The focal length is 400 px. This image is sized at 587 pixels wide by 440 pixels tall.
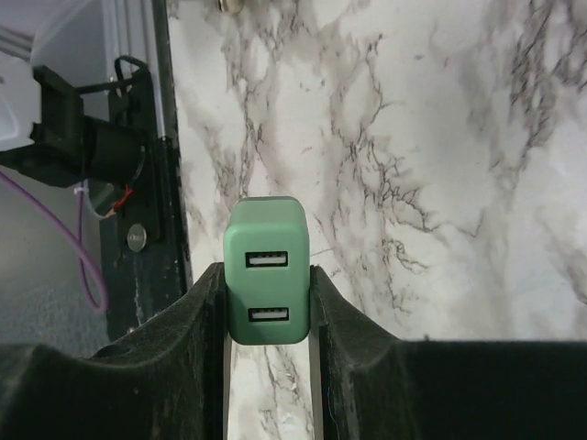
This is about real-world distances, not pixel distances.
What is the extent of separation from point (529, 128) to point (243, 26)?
0.856 ft

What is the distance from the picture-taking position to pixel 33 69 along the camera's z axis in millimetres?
303

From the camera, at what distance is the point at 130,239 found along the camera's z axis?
1.369 ft

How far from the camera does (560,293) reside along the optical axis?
220mm

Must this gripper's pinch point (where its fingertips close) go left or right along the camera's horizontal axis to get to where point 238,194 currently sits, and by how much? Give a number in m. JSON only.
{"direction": "left", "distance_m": 0.041}

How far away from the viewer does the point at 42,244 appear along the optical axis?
545 mm

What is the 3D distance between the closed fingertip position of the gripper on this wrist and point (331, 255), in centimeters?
15.5

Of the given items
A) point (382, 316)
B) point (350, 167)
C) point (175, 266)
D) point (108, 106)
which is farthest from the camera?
point (108, 106)

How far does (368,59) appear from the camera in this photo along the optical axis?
0.296 meters

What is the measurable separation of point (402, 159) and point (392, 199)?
1.10 inches

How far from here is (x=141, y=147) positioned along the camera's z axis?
411 mm

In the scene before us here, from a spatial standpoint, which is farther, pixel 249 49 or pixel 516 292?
pixel 249 49

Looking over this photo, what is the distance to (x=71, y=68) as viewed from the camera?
535 millimetres

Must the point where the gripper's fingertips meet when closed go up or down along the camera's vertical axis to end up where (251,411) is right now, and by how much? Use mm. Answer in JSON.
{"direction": "down", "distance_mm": 139}

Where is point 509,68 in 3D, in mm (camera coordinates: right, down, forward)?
(132, -93, 244)

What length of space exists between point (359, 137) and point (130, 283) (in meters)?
0.289

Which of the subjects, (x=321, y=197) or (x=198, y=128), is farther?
(x=198, y=128)

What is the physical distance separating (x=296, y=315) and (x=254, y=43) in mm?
306

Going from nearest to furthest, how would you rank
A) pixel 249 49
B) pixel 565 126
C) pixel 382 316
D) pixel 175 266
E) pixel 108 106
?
pixel 565 126 < pixel 382 316 < pixel 249 49 < pixel 175 266 < pixel 108 106

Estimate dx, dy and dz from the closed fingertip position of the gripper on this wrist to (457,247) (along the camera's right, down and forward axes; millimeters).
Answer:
(111, -2, 103)

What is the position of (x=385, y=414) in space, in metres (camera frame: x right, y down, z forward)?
(0.009, 0.019, 0.039)

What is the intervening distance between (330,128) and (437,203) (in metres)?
0.101

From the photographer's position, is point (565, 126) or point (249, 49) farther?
point (249, 49)

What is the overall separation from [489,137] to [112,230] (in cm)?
39.3

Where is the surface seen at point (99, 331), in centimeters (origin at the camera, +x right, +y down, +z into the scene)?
(-22.4, 12.8, 45.1)

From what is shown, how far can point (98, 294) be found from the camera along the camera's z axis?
0.458 m

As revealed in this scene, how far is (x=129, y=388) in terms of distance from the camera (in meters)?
0.047
